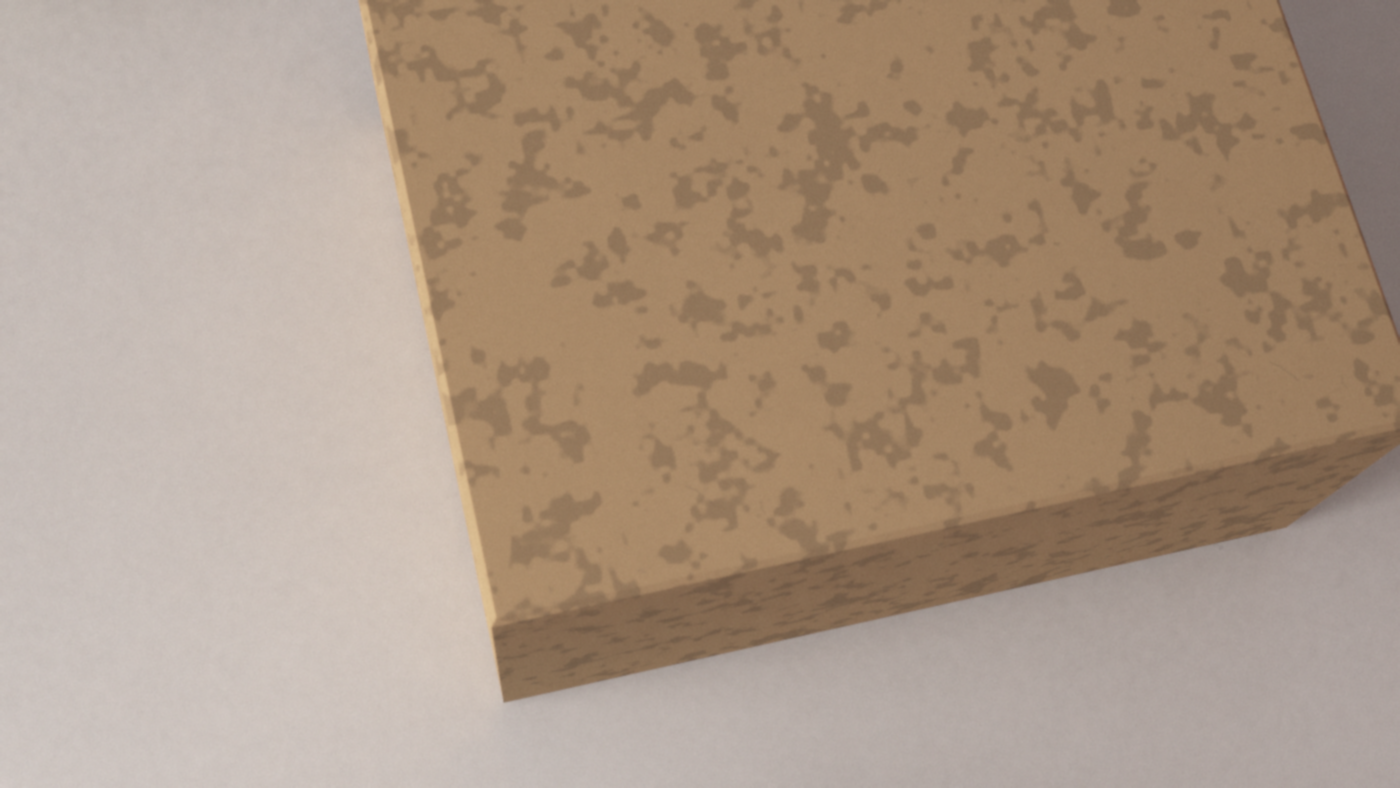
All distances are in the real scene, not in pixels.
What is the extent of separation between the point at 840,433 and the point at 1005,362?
2.2 cm

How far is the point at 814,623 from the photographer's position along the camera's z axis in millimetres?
282

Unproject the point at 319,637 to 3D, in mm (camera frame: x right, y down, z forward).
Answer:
(-53, 34, 286)

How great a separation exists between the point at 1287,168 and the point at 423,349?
124mm

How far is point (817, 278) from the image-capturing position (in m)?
0.249

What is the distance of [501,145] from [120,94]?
0.086 m

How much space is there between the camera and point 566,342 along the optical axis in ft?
0.802

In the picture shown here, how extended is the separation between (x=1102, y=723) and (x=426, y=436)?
0.344 ft

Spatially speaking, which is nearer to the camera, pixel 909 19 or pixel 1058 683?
pixel 909 19

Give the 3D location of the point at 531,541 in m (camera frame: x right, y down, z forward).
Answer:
(-0.020, 0.017, 0.237)

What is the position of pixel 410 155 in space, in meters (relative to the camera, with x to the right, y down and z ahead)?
(-0.036, -0.029, 0.251)

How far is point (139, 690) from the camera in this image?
0.282m

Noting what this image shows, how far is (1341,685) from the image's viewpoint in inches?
11.53

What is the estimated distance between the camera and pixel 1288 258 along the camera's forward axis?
0.254 meters

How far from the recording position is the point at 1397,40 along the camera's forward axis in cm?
32.6

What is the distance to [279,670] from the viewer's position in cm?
28.4

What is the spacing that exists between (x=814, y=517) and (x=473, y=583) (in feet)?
0.225

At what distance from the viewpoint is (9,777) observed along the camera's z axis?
0.909 feet

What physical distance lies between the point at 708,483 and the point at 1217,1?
0.306ft
